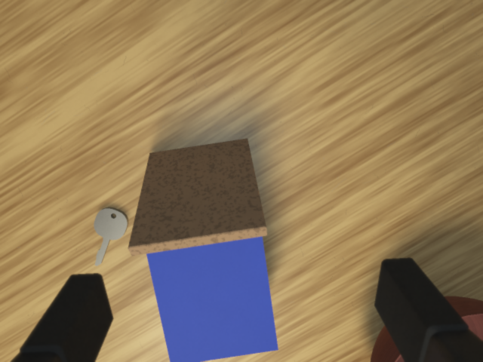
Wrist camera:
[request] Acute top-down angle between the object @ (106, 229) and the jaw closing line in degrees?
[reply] about 65°
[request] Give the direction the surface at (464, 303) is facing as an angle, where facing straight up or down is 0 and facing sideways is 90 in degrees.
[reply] about 80°
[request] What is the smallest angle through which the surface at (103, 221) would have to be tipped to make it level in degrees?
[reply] about 0°
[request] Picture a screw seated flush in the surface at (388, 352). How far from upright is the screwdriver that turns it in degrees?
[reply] about 84°
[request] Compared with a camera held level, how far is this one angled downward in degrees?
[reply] about 79°
